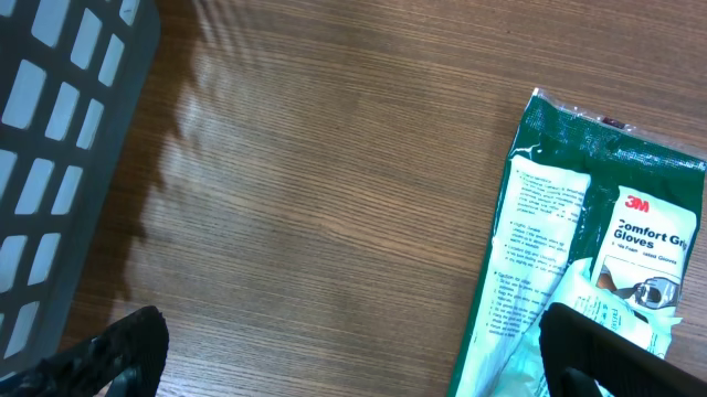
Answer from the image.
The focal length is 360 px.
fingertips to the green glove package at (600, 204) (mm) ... 213
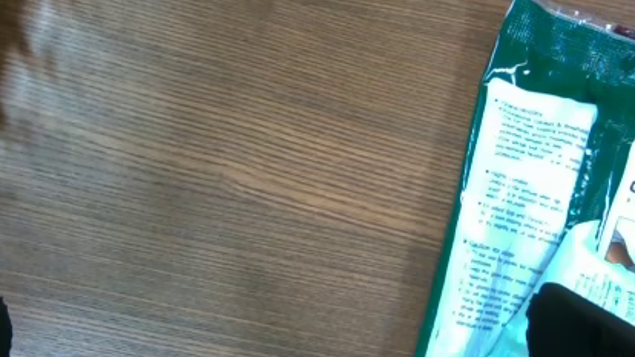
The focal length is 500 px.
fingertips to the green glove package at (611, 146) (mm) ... 213
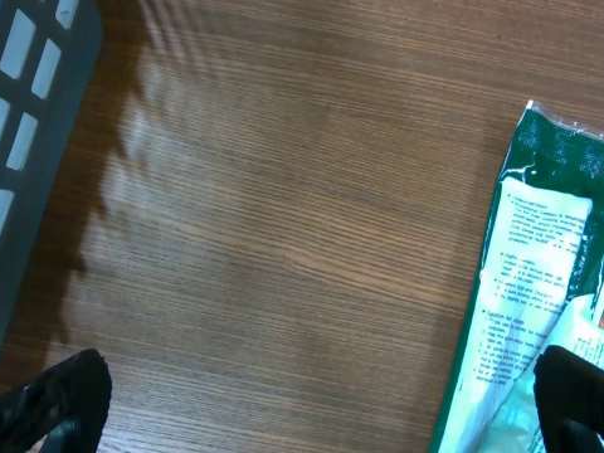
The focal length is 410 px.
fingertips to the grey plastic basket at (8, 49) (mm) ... 179
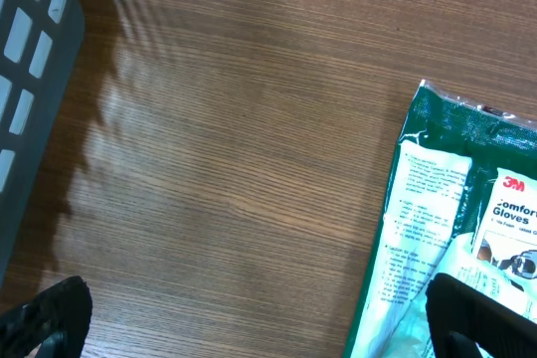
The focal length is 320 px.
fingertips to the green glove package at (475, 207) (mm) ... 206
